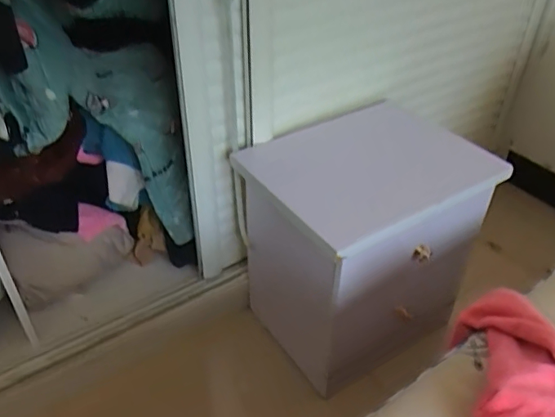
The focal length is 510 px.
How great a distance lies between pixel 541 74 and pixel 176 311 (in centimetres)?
124.9

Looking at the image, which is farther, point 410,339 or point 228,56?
point 410,339

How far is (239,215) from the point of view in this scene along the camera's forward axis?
3.659 ft

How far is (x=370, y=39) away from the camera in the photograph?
1.103 meters

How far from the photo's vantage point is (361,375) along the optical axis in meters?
1.133

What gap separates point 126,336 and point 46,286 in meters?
0.217

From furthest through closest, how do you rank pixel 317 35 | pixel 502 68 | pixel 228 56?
pixel 502 68 > pixel 317 35 > pixel 228 56

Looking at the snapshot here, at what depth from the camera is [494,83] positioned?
1.472 meters

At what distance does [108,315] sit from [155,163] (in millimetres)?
339

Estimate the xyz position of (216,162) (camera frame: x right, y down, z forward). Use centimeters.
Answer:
(-12.2, -9.2, 102.7)

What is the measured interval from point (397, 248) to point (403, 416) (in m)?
0.359

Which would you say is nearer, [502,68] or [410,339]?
[410,339]

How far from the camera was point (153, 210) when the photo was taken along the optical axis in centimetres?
119.0

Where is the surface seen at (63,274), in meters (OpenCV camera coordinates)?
(-0.466, 0.143, 1.117)

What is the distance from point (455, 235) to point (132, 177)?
0.702 m

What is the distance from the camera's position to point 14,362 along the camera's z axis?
992mm

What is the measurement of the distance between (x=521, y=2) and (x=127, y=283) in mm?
1210

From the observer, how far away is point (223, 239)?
3.799 feet

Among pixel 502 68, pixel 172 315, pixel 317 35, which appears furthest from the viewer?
pixel 502 68

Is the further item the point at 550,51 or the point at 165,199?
the point at 550,51

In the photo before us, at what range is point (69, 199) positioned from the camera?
109.3 cm

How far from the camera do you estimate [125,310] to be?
110.1cm

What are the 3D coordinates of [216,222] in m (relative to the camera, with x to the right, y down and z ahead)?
(-0.133, 0.031, 1.122)
